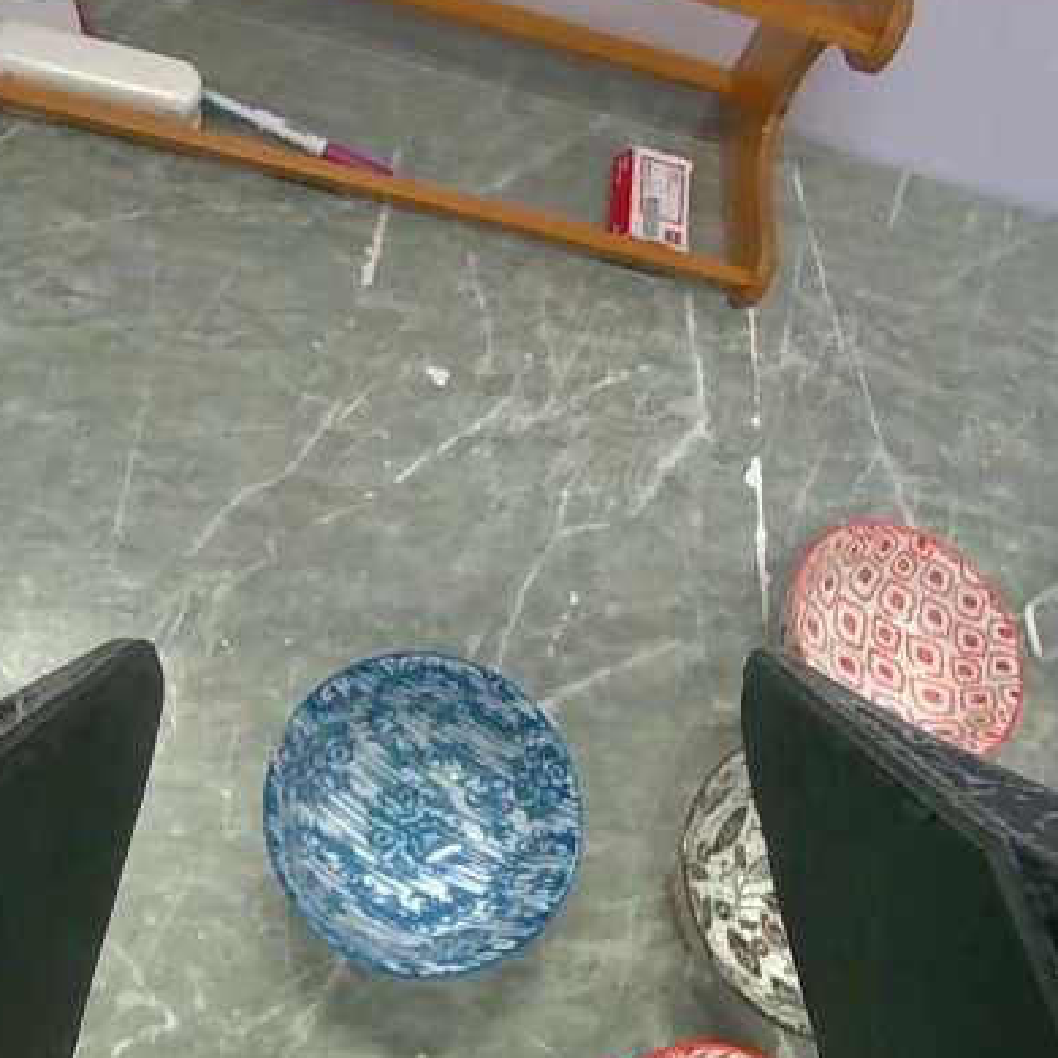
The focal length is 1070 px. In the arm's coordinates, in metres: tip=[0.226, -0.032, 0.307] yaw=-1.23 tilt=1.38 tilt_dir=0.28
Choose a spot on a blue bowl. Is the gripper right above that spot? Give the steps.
Blue bowl: pixel (419, 782)
Where the gripper would land: (258, 950)
Gap right in the image ≈ 0.057 m
Gap up in the image ≈ 0.066 m
Image right, in the arm's axes = (cos(yaw), sin(yaw)) = (cos(-1.23), sin(-1.23)) = (0.334, -0.942)
Image up, in the arm's axes = (-sin(yaw), cos(yaw)) = (0.942, 0.334)
Move = gap right × image right + gap up × image up = 0.057 × (0.334, -0.942) + 0.066 × (0.942, 0.334) = (0.081, -0.032) m
New position = tip + move = (0.226, -0.032) + (0.081, -0.032) = (0.307, -0.064) m
Length of the move = √(0.081² + (-0.032)²) = 0.087 m
Lined up (within 0.02 m)? 0.087 ≥ 0.02, so no
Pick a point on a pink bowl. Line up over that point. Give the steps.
Pink bowl: pixel (888, 609)
Where the gripper would land: (258, 950)
Gap right in the image ≈ 0.277 m
Gap up in the image ≈ 0.158 m
Image right, in the arm's axes = (cos(yaw), sin(yaw)) = (cos(-1.23), sin(-1.23)) = (0.334, -0.942)
Image up, in the arm's axes = (-sin(yaw), cos(yaw)) = (0.942, 0.334)
Move = gap right × image right + gap up × image up = 0.277 × (0.334, -0.942) + 0.158 × (0.942, 0.334) = (0.241, -0.208) m
New position = tip + move = (0.226, -0.032) + (0.241, -0.208) = (0.467, -0.240) m
Length of the move = √(0.241² + (-0.208)²) = 0.318 m
Lined up before the move (within 0.02 m)? 0.318 ≥ 0.02, so no
